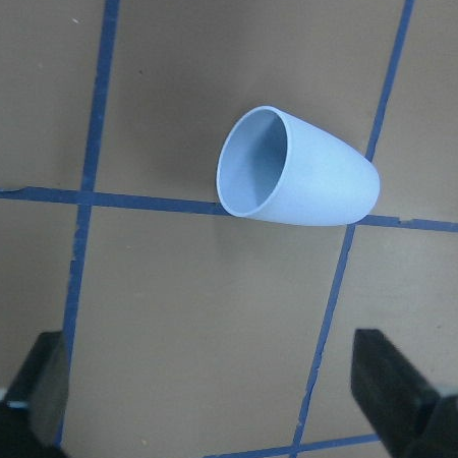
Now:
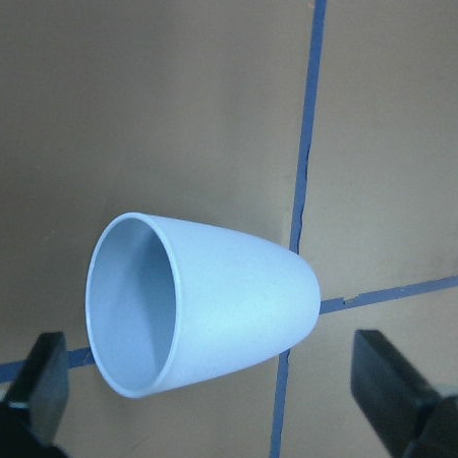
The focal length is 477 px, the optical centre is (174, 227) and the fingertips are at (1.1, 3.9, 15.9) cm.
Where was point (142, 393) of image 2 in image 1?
[247, 214]
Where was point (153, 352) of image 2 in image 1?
[256, 199]
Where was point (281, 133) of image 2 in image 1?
[369, 80]
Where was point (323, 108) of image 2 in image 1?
[404, 66]
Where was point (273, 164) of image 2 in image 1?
[360, 101]
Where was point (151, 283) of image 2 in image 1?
[263, 160]
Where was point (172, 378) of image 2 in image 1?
[272, 211]
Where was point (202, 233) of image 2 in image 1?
[310, 129]
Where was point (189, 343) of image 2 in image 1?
[287, 188]
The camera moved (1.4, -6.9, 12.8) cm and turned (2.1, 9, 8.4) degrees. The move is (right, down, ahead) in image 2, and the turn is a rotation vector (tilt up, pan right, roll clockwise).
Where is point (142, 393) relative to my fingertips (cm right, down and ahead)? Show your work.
Match in image 1: (247, 214)
Lens distortion: small
With the camera's turn undone = (247, 214) rotated by (-2.1, -9, -8.4) degrees = (170, 227)
Disparity in y = 227 - 393 = -166 px
Pixels from centre = 227 - 227 = 0 px
Depth = (focal length · move down - pixels from centre · move ahead) / disparity = (477 · (-6.9) - 0 · 12.8) / (-166) = (-3291.3 - 0) / (-166) = -3291.3 / (-166) = 19.8 cm
Right of the camera = (x - centre x) · depth / focal length = (142 - 174) · 19.8 / 477 = -1.3 cm
Down from the camera = (y - centre y) · depth / focal length = (393 - 227) · 19.8 / 477 = 6.9 cm
Offset = (right, down, depth) - fingertips = (-1.3, 6.9, 19.8) - (1.1, 3.9, 15.9) = (-2.4, 3.0, 3.9) cm
If I closed now, would that point be between the fingertips? no
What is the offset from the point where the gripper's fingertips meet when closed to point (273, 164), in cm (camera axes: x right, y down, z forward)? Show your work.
Match in image 1: (360, 101)
Lens distortion: small
With the camera's turn undone = (360, 101) rotated by (-2.1, -9, -8.4) degrees = (259, 105)
Disparity in y = 105 - 164 = -59 px
Pixels from centre = 105 - 227 = -122 px
Depth = (focal length · move down - pixels from centre · move ahead) / disparity = (477 · (-6.9) - (-122) · 12.8) / (-59) = (-3291.3 - (-1561.6)) / (-59) = -1729.7 / (-59) = 29.3 cm
Right of the camera = (x - centre x) · depth / focal length = (273 - 174) · 29.3 / 477 = 6.1 cm
Down from the camera = (y - centre y) · depth / focal length = (164 - 227) · 29.3 / 477 = -3.9 cm
Offset = (right, down, depth) - fingertips = (6.1, -3.9, 29.3) - (1.1, 3.9, 15.9) = (5.0, -7.8, 13.4) cm
If I closed now, would that point be between the fingertips? no
